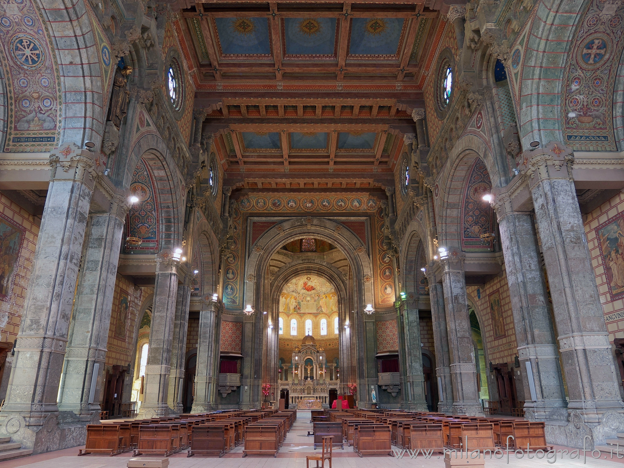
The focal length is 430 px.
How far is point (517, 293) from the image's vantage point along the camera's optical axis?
11.4 meters

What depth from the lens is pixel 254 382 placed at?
2861 centimetres

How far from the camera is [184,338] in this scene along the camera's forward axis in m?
18.8

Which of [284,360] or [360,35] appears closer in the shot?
[360,35]

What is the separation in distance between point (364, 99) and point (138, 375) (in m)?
25.4

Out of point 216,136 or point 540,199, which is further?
point 216,136

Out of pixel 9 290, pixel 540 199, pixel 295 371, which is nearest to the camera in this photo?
pixel 540 199

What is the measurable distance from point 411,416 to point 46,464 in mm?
9099

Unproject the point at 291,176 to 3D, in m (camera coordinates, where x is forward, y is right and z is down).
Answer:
(29.34, -1.41, -3.94)

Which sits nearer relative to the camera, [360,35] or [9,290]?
[9,290]

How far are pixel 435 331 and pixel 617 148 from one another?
10422 millimetres

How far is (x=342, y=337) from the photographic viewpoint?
40966 millimetres

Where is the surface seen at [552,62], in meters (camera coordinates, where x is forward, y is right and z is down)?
(10.78, 6.05, -4.31)

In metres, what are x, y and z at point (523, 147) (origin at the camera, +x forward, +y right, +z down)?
(11.00, 5.43, -2.21)

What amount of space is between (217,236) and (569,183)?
790 inches

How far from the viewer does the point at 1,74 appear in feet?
36.5

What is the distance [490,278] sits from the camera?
67.6 feet

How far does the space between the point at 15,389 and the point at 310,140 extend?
21.5 meters

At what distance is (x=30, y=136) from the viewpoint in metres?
11.3

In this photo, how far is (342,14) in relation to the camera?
17500 mm

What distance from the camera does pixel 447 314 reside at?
56.2 ft

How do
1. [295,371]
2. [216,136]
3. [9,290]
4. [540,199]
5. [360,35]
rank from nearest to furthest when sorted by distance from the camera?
[540,199] < [9,290] < [360,35] < [216,136] < [295,371]

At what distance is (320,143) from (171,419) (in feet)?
63.6
